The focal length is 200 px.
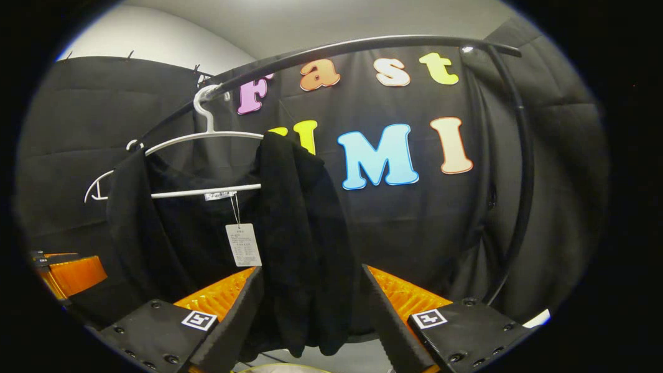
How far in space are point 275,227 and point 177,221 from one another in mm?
172

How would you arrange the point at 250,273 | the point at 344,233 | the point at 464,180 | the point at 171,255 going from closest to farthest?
1. the point at 250,273
2. the point at 171,255
3. the point at 344,233
4. the point at 464,180

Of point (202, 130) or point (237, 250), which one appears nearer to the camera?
point (237, 250)

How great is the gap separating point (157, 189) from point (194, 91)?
1332 millimetres

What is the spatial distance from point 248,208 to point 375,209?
0.676 m

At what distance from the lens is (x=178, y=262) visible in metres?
0.244

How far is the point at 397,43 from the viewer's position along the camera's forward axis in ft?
0.573

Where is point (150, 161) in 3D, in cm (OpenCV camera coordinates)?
(-30.1, -4.9, 22.7)

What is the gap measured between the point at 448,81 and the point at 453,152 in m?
0.472

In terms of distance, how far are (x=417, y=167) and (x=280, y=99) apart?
84.5cm

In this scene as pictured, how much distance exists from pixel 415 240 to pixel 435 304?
84.4 centimetres

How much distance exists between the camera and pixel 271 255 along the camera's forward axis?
0.290 m

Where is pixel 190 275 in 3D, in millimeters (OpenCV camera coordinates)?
(-249, 186, 258)

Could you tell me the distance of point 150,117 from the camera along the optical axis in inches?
30.53

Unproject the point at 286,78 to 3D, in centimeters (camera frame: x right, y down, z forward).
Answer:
(-25.7, -75.0, 102.2)

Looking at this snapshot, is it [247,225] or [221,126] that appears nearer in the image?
[247,225]

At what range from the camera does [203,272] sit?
27.1 centimetres

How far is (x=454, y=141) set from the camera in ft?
2.589

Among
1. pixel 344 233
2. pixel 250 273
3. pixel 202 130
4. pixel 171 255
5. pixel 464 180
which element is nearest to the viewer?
pixel 250 273

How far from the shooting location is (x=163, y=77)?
2.586 ft

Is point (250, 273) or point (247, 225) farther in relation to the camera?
point (247, 225)

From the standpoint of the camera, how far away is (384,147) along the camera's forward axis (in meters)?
0.886

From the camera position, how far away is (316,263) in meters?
0.303
